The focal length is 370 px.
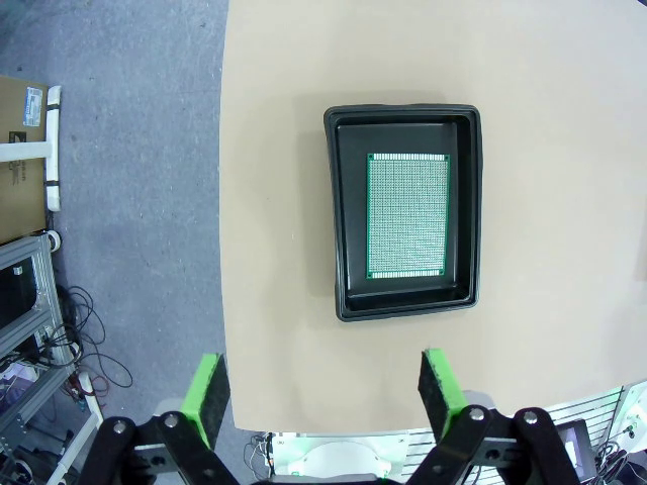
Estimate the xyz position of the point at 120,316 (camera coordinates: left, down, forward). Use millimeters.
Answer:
(824, 284, 1296)

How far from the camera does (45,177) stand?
1.11 meters

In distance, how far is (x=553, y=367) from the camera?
15.64 inches

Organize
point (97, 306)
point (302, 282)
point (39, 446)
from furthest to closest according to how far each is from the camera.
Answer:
point (39, 446) → point (97, 306) → point (302, 282)

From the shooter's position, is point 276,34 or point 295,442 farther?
point 295,442

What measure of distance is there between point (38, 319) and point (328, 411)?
125.2 centimetres

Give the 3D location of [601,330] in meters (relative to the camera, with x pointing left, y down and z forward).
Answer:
(-0.382, 0.116, 0.390)

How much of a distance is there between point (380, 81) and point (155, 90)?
108.4 centimetres

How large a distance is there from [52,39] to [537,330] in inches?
69.17

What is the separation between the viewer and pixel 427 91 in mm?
309

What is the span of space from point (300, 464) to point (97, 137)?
124.5cm

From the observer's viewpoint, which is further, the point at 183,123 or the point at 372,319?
the point at 183,123

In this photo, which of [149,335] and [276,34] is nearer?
[276,34]

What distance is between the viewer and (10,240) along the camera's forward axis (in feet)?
3.11

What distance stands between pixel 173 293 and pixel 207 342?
9.14 inches

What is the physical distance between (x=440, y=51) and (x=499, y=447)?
1.082 feet

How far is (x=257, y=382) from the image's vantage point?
0.38 metres

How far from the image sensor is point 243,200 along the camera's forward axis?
1.075 ft

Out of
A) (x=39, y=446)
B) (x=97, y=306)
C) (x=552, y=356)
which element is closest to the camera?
(x=552, y=356)

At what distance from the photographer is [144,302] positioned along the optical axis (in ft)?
4.21

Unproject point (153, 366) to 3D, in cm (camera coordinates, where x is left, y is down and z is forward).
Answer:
(72.1, 50.3, 135.9)

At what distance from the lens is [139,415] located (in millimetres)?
1430

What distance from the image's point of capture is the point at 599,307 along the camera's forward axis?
38.0 centimetres
